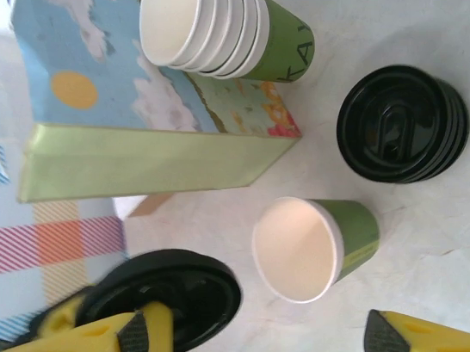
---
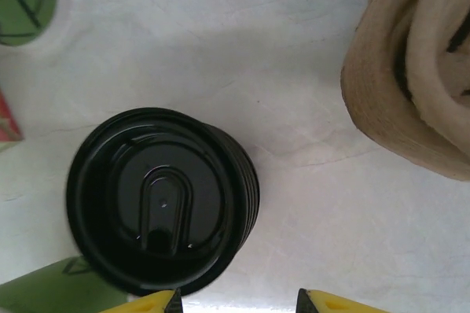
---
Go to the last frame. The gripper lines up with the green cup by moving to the left.
